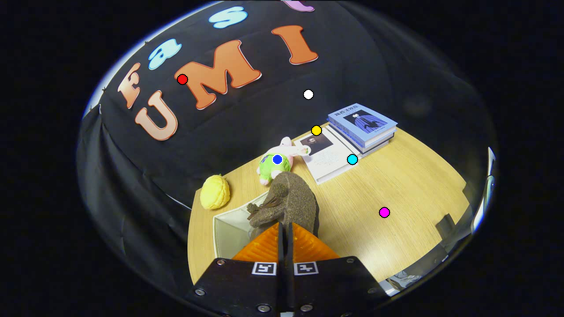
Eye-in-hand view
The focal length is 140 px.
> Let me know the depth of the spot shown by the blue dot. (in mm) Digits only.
470
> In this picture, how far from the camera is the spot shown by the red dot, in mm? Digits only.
433
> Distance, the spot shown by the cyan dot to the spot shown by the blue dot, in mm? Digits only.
244
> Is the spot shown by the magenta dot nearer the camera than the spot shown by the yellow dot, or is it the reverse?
spot shown by the magenta dot
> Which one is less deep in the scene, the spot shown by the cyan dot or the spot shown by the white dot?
spot shown by the cyan dot
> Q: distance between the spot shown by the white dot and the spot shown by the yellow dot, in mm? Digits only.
237
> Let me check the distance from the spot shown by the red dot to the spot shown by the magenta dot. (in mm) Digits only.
983
